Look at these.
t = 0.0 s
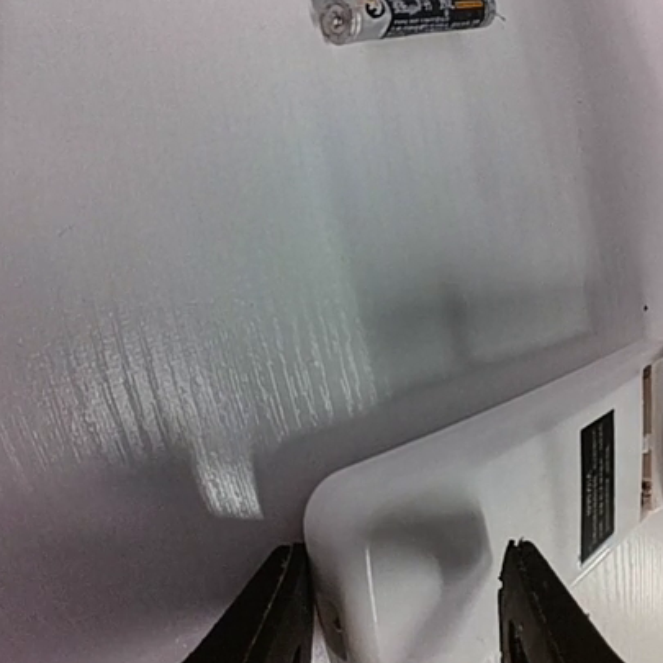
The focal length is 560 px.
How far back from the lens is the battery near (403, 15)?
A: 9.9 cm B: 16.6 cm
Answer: A
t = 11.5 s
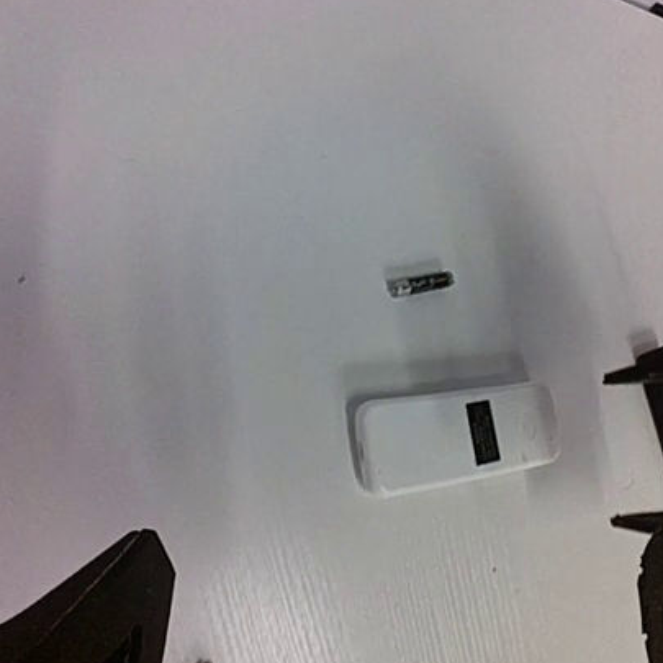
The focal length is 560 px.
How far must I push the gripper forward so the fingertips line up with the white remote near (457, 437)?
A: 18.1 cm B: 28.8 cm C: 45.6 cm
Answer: A
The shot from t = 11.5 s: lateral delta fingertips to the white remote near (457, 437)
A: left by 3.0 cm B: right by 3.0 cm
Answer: B
